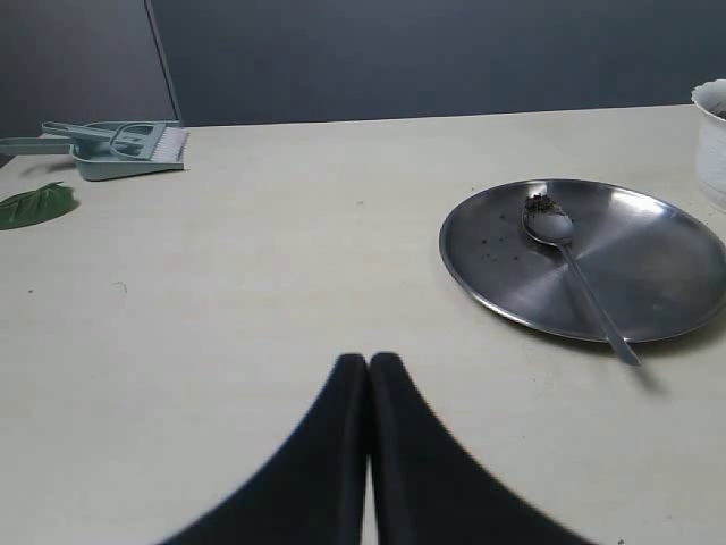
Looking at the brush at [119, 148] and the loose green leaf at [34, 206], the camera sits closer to the loose green leaf.
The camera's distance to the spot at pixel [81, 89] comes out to 101 cm.
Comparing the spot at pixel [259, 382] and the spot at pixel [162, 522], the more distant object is the spot at pixel [259, 382].
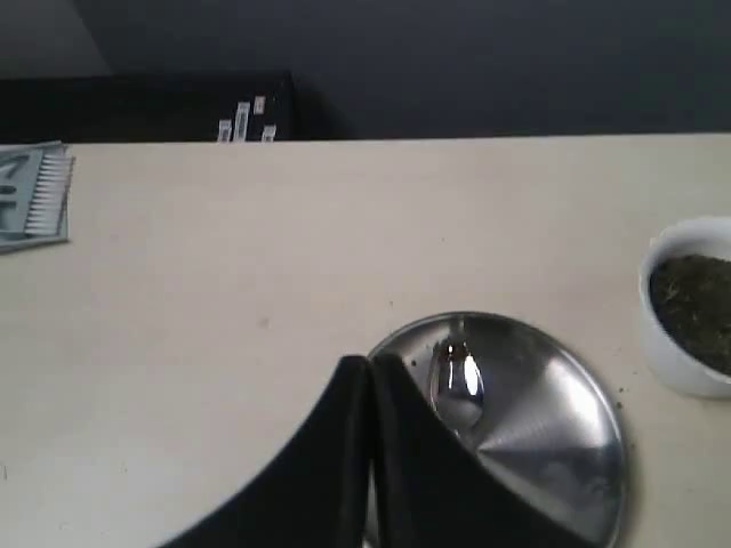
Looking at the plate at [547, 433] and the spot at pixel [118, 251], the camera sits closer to the plate at [547, 433].
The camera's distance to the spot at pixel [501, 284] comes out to 47 cm.
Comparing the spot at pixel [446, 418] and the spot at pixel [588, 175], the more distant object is the spot at pixel [588, 175].
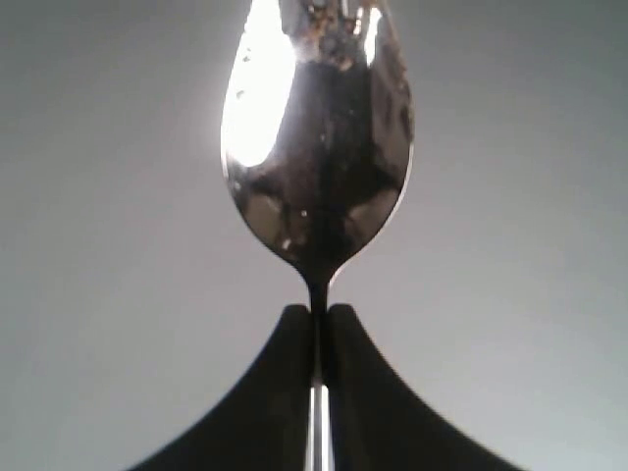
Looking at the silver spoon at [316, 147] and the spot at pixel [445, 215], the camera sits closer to the silver spoon at [316, 147].
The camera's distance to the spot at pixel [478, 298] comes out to 59 cm.
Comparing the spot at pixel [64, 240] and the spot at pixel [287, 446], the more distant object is the spot at pixel [64, 240].
